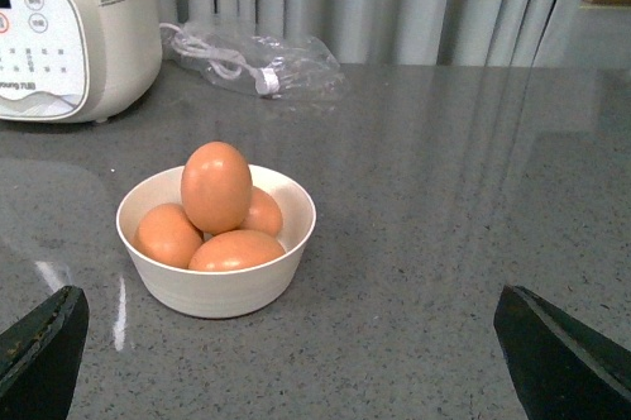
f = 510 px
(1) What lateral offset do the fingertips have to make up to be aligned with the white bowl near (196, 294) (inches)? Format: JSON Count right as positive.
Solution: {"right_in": -1.3}
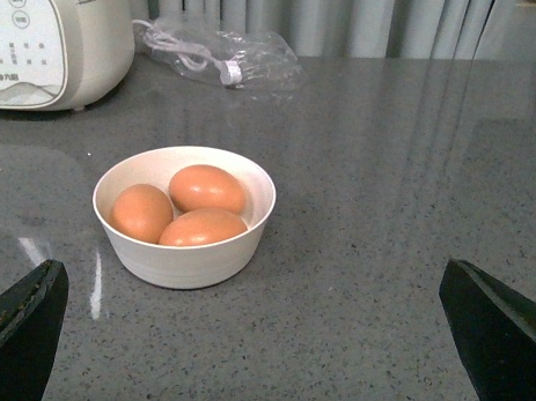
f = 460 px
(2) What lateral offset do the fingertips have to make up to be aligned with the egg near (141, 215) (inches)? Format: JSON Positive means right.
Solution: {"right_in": -2.0}
